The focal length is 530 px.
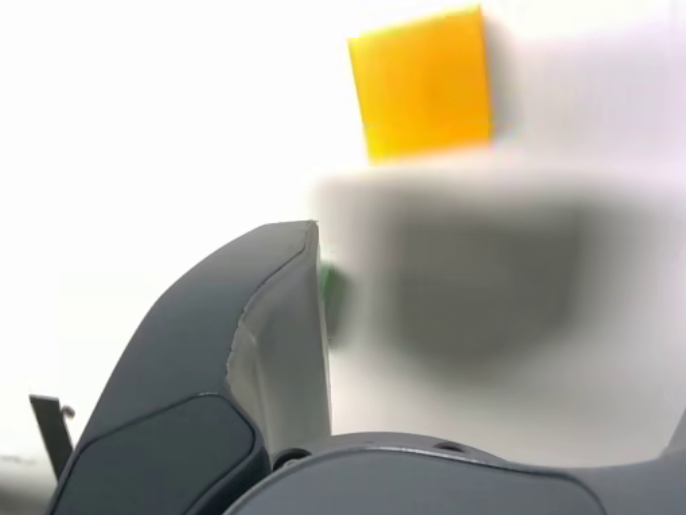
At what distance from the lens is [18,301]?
0.269 metres

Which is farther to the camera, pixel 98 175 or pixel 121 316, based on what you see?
pixel 121 316

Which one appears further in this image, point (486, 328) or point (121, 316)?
point (121, 316)

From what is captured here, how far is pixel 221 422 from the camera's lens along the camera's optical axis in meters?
0.069

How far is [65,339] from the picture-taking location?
27.5 centimetres

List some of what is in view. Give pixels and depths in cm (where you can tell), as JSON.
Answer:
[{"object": "green cube", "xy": [327, 293]}, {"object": "yellow cube", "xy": [423, 81], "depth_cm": 16.4}]

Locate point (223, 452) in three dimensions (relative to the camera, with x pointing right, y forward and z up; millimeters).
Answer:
(-15, 65, -25)

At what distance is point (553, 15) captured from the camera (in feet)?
0.611

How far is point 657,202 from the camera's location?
209 millimetres

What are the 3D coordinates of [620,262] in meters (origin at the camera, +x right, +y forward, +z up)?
(0.113, 0.221, -0.002)

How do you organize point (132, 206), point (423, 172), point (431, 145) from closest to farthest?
point (431, 145) → point (423, 172) → point (132, 206)

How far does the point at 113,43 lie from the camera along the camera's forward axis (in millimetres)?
207

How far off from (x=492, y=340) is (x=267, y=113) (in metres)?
0.142

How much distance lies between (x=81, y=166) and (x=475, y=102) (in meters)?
0.172

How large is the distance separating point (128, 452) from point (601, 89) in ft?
0.642

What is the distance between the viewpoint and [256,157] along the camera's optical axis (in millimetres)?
220

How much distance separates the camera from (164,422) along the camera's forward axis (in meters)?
0.070

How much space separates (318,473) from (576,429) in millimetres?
239
